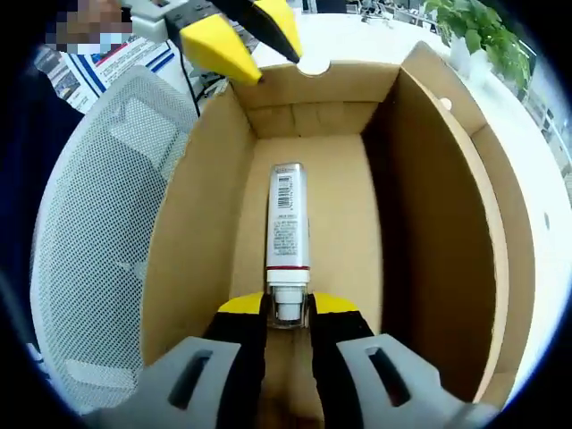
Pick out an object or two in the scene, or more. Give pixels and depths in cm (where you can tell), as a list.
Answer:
- white table (536, 161)
- white tube (287, 234): 12.7 cm
- open shoe box (201, 206): 11.7 cm
- potted plant (478, 31)

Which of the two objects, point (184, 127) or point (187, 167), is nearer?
point (187, 167)

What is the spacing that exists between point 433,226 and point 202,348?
5.43 inches

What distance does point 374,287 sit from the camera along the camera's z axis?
0.404ft

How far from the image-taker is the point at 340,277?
0.432ft

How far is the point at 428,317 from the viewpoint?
0.081 metres

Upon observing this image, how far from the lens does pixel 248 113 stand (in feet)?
0.556

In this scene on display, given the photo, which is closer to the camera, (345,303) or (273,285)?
(345,303)

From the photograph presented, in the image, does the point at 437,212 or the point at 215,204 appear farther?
the point at 215,204

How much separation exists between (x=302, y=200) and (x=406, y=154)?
9.5 centimetres

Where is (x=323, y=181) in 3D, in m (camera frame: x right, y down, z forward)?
(0.033, -0.027, 0.167)

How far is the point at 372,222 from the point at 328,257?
0.152 feet

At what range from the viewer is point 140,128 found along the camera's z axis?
170mm

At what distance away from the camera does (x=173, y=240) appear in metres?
0.091

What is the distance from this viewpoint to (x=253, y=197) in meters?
0.176

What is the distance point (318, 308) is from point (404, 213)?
0.109 m

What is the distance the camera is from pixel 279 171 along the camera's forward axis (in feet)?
0.485

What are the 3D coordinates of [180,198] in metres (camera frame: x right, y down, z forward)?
(-0.061, -0.007, 0.097)
